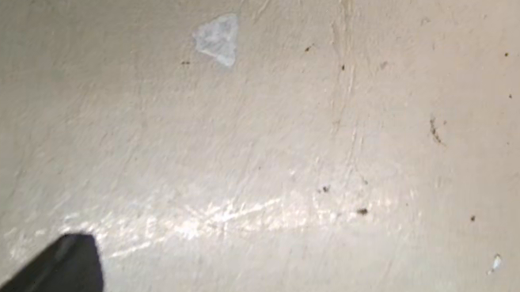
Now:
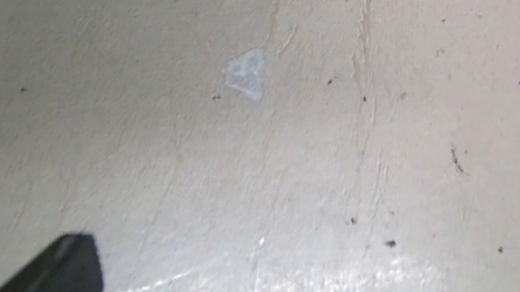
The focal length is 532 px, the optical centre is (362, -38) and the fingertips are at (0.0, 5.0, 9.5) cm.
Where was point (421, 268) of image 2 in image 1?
[392, 235]
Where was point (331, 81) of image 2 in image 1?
[308, 49]
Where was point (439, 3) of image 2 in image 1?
out of view
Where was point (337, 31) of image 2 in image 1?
out of view
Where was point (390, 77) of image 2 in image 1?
[371, 46]
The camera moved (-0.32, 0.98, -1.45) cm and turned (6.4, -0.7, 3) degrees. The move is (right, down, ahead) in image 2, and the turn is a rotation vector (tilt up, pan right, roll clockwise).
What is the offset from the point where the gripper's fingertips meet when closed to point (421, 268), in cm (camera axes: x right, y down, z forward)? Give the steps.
Same point in image 1: (392, 235)
Lens distortion: small
With the camera's turn undone = (392, 235) rotated by (-6.4, 0.7, -3) degrees = (418, 313)
Disparity in y = 313 - 268 = 45 px
Pixels from centre = 313 - (-38) = 351 px
Depth = (focal length * move down - pixels from centre * move ahead) / disparity = (532 * 0.98 - 351 * (-1.45)) / 45 = (521.36 - (-508.95)) / 45 = 1030.31 / 45 = 22.9 cm
Right of the camera ≈ 2.6 cm
Down from the camera ≈ 12.4 cm
From the fingertips = (right, down, depth) - fingertips = (2.6, 12.4, 22.9) - (0.0, 5.0, 9.5) = (2.6, 7.4, 13.4) cm
If I closed now, would that point be between the fingertips? no
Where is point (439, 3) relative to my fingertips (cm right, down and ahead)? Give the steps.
Same point in image 1: out of view, so can't triangulate
Depth ≈ 24.2 cm
Right of the camera ≈ 3.5 cm
Down from the camera ≈ 1.7 cm
From the fingertips = (right, down, depth) - fingertips = (3.5, 1.7, 24.2) - (0.0, 5.0, 9.5) = (3.5, -3.3, 14.7) cm
If I closed now, would that point be between the fingertips? no
